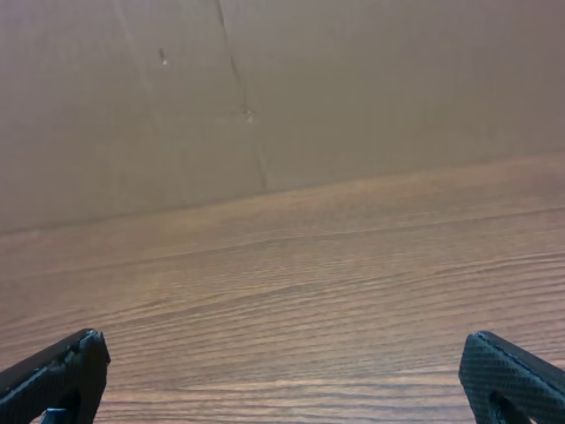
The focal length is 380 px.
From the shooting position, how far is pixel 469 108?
0.557m

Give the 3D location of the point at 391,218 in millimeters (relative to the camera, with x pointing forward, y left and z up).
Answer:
(496, -142, -8)

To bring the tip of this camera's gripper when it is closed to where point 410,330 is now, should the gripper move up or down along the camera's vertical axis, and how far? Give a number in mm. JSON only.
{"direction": "down", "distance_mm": 67}

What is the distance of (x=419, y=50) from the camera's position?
20.69 inches

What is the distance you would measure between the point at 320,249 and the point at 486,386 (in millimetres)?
381

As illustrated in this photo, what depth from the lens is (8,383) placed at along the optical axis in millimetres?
65

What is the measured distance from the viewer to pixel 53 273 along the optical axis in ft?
1.812

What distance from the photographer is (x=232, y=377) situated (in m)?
0.321

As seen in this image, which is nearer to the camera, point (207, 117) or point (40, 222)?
point (207, 117)

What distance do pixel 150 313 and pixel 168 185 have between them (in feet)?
0.943

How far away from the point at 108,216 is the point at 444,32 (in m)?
0.621

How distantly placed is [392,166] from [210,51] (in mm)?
327

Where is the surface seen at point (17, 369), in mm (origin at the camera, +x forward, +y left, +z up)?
(70, 49, -29)

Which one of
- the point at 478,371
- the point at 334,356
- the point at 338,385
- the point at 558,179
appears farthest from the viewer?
the point at 558,179

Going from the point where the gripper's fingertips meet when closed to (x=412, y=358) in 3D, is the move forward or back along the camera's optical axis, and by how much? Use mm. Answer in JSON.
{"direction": "forward", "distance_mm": 206}

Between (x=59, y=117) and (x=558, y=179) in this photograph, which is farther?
(x=59, y=117)

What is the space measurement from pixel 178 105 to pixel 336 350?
0.439 m

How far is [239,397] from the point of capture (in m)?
0.302

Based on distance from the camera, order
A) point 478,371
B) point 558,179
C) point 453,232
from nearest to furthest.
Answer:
point 478,371, point 453,232, point 558,179

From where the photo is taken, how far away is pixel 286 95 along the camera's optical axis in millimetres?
569

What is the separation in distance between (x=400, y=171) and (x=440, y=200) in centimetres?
11.5

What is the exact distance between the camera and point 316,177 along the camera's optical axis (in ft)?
2.059

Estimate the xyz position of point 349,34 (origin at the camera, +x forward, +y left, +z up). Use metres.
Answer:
(0.523, -0.092, 0.244)

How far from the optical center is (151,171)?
64.7 cm

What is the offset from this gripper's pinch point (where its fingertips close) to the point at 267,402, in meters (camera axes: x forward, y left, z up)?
(0.198, 0.011, -0.112)

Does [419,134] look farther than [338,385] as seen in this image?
Yes

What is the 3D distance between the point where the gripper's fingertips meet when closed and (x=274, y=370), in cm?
24.3
